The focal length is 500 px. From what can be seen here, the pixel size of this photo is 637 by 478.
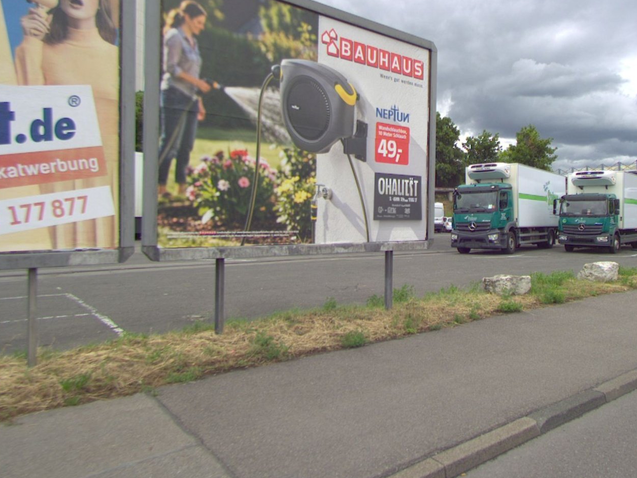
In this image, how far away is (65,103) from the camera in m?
4.40

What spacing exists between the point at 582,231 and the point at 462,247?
5405 millimetres

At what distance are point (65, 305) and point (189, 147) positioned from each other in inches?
185

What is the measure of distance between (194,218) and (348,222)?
1.88 m

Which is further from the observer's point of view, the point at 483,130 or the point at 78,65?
the point at 483,130

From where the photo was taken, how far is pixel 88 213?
4.54 m

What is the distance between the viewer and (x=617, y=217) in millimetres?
21164

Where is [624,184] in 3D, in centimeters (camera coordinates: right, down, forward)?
(1404, -238, 2166)

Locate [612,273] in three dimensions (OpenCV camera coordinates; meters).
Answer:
(6.10, 0.71, 9.90)

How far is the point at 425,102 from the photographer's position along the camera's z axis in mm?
6715

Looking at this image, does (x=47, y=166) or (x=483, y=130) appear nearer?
(x=47, y=166)

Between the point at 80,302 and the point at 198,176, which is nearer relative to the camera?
the point at 198,176

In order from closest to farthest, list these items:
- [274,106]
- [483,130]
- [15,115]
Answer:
[15,115] → [274,106] → [483,130]

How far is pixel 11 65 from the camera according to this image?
4.18 m

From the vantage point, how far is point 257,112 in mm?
5350

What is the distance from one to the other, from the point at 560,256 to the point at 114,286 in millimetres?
15402

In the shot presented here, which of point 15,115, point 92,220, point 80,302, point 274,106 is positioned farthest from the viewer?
point 80,302

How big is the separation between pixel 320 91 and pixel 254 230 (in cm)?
172

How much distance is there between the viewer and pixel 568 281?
9378 millimetres

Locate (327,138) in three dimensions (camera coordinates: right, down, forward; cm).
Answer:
(11, -112, 583)

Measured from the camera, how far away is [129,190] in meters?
4.64

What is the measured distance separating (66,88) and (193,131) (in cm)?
107

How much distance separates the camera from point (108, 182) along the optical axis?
4.61m
